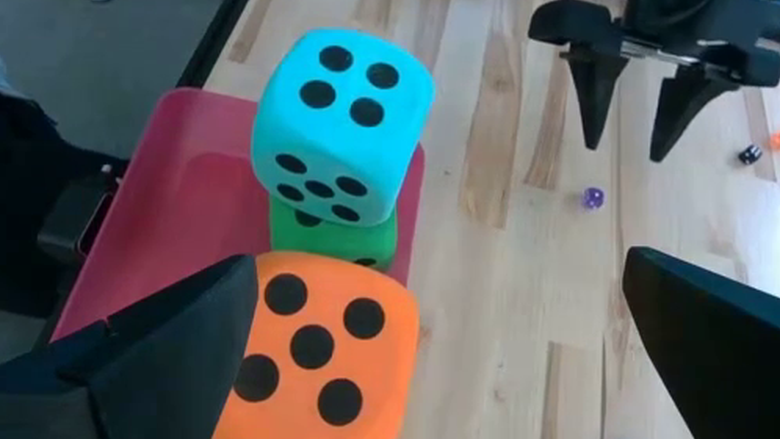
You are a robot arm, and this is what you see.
<question>Let's figure out how wide the teal die at (337, 108) is. Use centimeters.</question>
<answer>7.6</answer>
<question>Who's farther from the camera here, the orange die at (317, 361) or the green die at (332, 242)?</question>
<answer>green die</answer>
<question>If you measured straight from the pink mat at (165, 187) to the green die at (332, 242) with a ruler, what would you get in centimeters?</question>
<answer>15.0</answer>
